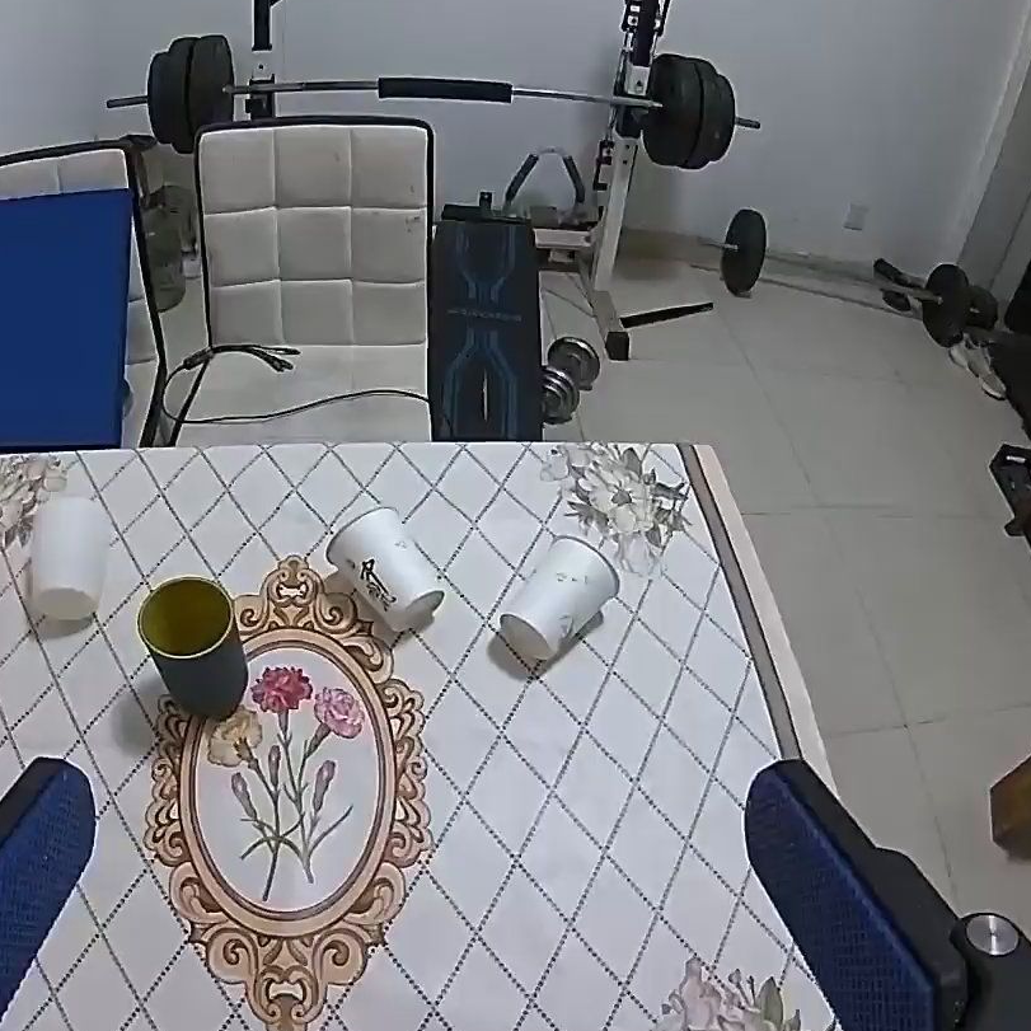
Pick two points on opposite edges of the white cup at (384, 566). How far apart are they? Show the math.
Real size ≈ 11.4 cm
Edges: (355, 521), (421, 623)
Apparent size = √((421 − 355)² + (623 − 521)²) = 121 px
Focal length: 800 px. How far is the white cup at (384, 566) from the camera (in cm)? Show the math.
Distance from the camera = focal length × real size / apparent size = 800 × 11.4 / 121 = 75.4 cm
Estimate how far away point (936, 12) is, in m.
2.084
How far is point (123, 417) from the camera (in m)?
1.401
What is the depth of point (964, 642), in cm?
191.0
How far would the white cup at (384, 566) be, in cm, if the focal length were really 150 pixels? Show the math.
Distance from the camera = focal length × real size / apparent size = 150 × 11.4 / 121 = 14.1 cm
